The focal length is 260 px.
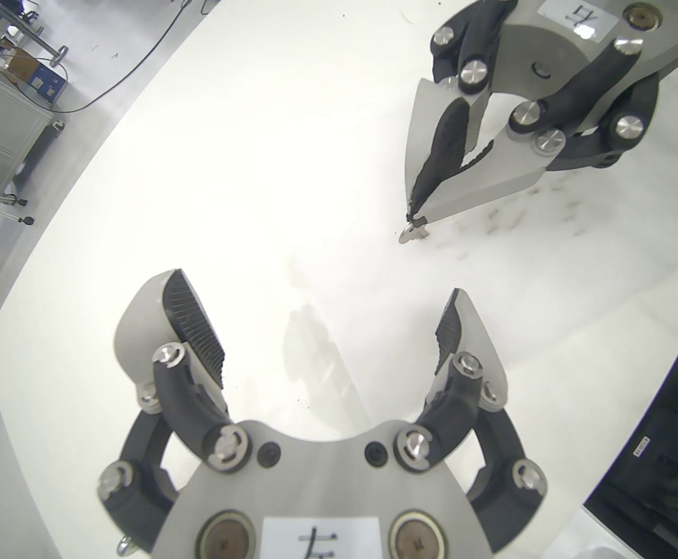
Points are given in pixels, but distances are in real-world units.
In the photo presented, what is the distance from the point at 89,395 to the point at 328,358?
10.19 inches

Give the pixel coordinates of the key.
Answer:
[413,233]

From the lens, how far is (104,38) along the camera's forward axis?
7.260 ft

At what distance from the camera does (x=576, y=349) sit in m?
0.143

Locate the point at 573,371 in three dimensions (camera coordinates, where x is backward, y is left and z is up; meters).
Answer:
(-0.142, -0.146, -0.055)

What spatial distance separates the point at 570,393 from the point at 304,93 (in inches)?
12.53

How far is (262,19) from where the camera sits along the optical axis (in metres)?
0.287

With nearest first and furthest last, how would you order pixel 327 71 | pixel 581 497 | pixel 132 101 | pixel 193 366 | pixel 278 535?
1. pixel 278 535
2. pixel 193 366
3. pixel 581 497
4. pixel 327 71
5. pixel 132 101

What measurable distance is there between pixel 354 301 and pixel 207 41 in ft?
1.286

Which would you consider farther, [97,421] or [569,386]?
[97,421]

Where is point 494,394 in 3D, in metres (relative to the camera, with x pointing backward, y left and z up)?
(-0.080, -0.054, -0.037)

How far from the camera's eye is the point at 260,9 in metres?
0.293

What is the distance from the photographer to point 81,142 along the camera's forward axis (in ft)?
5.989

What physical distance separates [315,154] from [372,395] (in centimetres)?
20.2

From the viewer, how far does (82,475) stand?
22.5cm

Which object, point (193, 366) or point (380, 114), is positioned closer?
point (193, 366)

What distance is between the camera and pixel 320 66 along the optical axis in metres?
0.245

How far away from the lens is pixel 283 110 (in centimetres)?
24.6
